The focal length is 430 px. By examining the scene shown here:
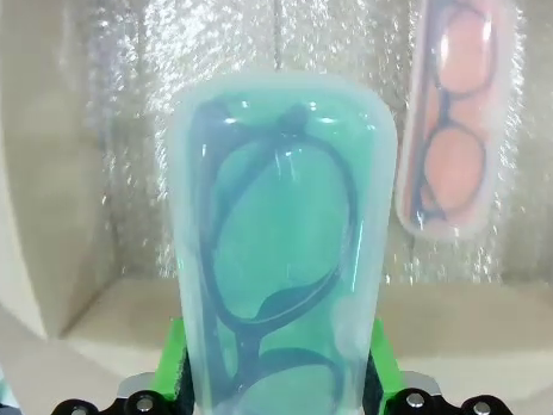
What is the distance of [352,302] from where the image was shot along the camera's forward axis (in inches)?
4.50

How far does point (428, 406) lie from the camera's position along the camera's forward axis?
9.4cm

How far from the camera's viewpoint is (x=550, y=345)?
8.25 inches

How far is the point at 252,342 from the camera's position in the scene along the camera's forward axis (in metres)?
0.12

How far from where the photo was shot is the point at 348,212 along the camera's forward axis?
109 millimetres

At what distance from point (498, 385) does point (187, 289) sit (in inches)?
8.44

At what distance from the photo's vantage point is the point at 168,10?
255mm

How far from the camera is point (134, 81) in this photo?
27.1 cm

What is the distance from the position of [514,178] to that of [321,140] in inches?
8.49

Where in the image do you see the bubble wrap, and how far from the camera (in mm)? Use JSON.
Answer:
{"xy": [130, 119], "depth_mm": 278}

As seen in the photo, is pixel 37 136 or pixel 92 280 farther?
pixel 92 280

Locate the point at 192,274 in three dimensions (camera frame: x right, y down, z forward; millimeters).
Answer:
(-23, 18, 114)

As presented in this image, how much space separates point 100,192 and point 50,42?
11.2 centimetres

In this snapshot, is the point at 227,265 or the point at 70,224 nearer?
the point at 227,265

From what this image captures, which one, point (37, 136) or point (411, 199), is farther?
point (411, 199)

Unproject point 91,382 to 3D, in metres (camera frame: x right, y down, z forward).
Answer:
(-0.187, 0.169, 0.376)

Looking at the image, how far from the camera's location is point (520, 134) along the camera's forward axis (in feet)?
0.83

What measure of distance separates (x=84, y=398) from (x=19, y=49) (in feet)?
1.14
